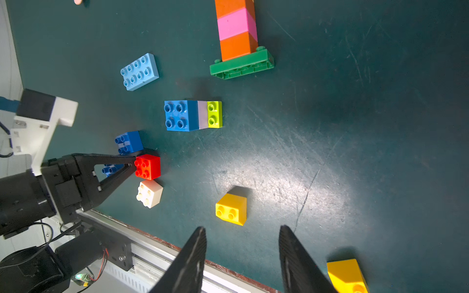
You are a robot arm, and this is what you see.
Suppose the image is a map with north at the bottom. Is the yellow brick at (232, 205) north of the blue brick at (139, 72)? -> yes
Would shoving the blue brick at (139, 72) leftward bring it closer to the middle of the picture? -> no
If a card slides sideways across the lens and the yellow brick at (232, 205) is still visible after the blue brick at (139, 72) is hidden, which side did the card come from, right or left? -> left
